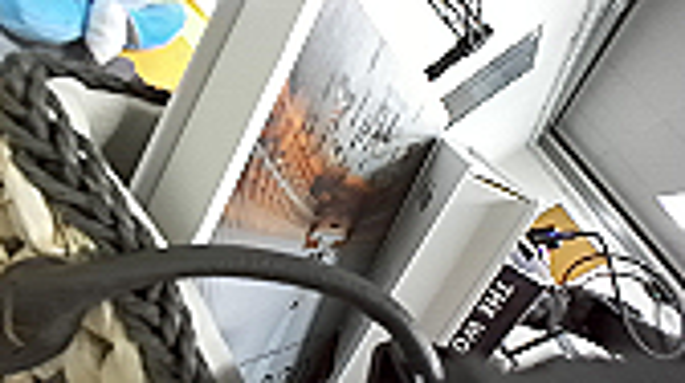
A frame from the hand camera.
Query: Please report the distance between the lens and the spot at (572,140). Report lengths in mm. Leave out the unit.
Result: 3554
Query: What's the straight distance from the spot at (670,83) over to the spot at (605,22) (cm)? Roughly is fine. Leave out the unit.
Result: 60
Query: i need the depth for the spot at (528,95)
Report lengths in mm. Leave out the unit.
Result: 2388
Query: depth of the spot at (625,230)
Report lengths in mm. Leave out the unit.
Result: 3303
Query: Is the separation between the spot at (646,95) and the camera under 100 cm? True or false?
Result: False
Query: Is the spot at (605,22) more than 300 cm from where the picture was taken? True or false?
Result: False
